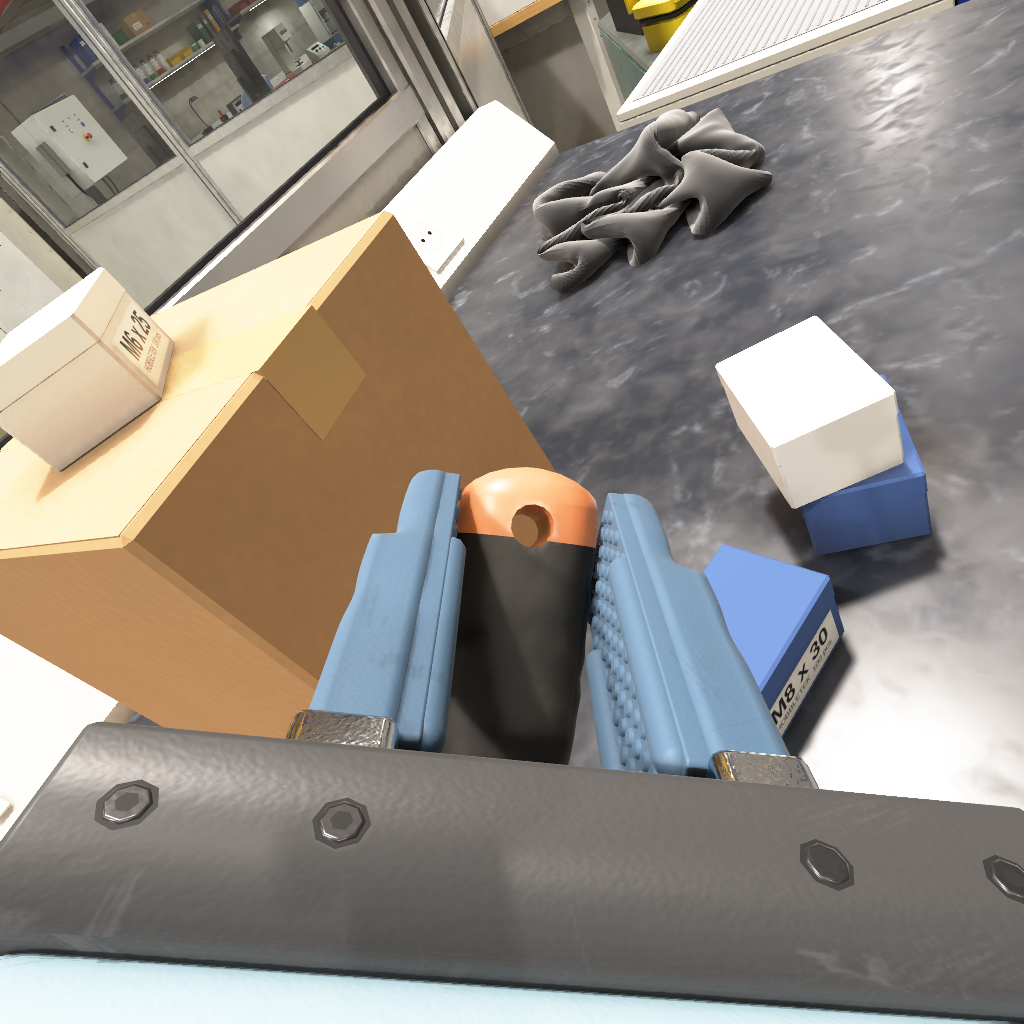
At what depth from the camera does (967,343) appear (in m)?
0.446

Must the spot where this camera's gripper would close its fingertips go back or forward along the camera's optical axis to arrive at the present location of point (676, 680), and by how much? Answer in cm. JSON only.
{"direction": "back", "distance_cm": 5.8}

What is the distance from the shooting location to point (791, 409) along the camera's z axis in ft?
1.118

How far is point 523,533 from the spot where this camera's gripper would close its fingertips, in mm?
273

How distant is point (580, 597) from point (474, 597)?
23mm

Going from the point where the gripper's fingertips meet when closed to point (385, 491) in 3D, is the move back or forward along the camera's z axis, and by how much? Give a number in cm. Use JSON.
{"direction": "forward", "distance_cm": 17.3}

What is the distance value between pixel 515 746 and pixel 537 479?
0.055m

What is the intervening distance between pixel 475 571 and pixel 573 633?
0.024m

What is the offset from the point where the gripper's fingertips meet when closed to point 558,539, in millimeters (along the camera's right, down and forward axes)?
(7, 0, -13)

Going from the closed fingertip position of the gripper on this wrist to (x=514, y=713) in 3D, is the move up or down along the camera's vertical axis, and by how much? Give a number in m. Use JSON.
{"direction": "down", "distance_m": 0.036}

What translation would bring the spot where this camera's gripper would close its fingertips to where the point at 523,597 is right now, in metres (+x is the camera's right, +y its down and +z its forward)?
(-0.001, 0.012, -0.015)

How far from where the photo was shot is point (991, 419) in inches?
15.71

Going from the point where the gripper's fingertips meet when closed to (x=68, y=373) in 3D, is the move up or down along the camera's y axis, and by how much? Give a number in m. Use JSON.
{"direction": "up", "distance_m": 0.066}

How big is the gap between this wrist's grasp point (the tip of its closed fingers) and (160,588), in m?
0.163

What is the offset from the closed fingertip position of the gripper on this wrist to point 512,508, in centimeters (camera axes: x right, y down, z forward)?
(-0.3, -0.6, -1.3)

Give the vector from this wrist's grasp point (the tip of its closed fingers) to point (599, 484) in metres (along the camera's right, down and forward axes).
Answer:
(0.066, -0.027, 0.377)

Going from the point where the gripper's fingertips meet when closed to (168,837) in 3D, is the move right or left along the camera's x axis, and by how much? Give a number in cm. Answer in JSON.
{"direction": "left", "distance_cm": 3.1}

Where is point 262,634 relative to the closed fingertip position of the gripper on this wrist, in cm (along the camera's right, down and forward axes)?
(-10.1, 4.3, 11.1)

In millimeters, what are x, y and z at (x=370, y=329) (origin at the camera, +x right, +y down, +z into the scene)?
(-69, -89, 327)

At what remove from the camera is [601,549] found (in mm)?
144
